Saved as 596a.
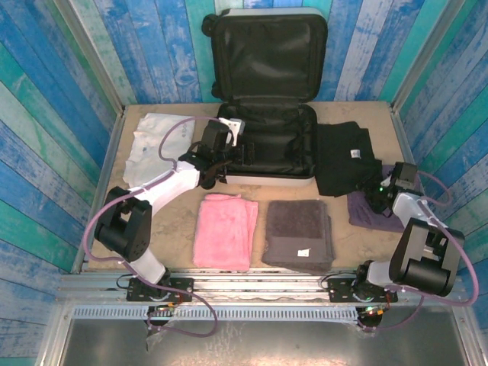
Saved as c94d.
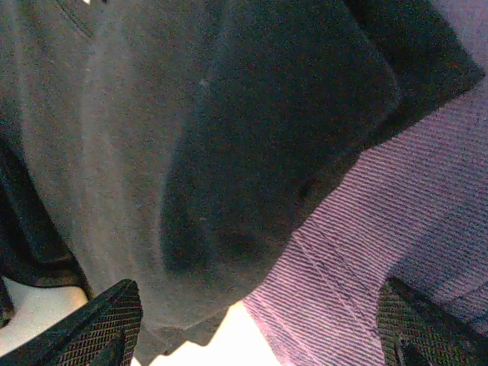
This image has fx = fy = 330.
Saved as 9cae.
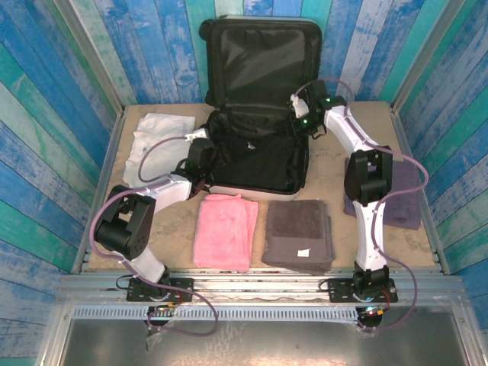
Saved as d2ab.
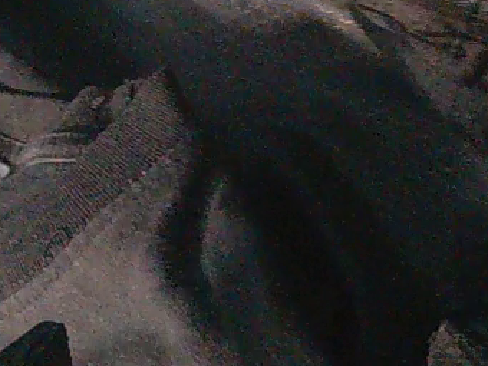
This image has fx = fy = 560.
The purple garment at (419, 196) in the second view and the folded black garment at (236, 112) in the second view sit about 0.058 m from each other.
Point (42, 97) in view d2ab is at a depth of 0.178 m.
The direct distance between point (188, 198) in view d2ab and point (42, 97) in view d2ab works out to 0.076 m.
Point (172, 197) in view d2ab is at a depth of 0.131 m.
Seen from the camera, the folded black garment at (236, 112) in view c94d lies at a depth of 0.089 m.
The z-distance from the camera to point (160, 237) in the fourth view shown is 0.127 m.
